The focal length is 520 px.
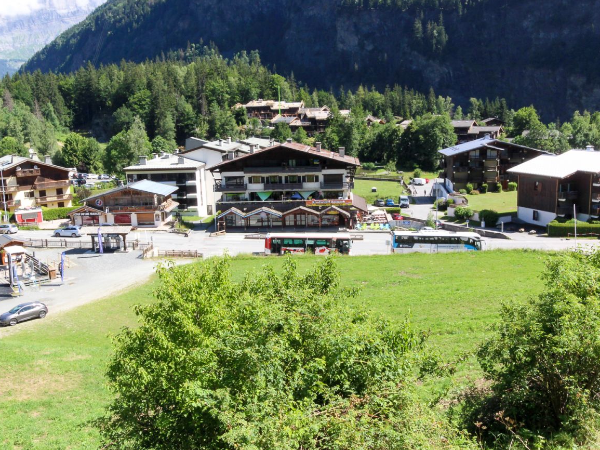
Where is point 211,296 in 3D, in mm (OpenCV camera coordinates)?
(-2479, 2019, 14694)

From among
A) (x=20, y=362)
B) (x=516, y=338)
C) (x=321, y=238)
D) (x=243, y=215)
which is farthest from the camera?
(x=243, y=215)

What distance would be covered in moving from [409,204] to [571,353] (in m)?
61.6

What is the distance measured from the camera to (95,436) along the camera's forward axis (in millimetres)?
16774

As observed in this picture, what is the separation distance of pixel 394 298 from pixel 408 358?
19.1 m

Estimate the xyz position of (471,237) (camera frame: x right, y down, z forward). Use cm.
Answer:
(1519, 113, 4681)

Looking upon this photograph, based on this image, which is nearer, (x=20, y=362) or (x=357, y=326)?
(x=357, y=326)

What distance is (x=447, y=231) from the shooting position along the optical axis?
52077mm

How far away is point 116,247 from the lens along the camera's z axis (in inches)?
2001

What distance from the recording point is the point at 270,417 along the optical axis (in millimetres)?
9670

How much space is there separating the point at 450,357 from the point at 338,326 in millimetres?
10858

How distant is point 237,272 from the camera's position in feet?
131

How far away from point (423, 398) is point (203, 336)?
7019 mm

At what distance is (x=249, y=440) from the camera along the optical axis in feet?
30.1

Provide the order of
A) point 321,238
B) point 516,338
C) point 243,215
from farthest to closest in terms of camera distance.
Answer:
point 243,215 > point 321,238 > point 516,338

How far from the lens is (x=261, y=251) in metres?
50.0

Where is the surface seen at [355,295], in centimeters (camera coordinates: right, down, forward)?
(166, 211, 1577)

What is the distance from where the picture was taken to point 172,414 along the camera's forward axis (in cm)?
1175

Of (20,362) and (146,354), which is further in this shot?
(20,362)

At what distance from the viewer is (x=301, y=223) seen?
60.9 meters

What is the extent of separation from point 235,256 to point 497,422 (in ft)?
115

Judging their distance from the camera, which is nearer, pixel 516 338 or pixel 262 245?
pixel 516 338

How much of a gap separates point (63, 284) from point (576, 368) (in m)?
36.8
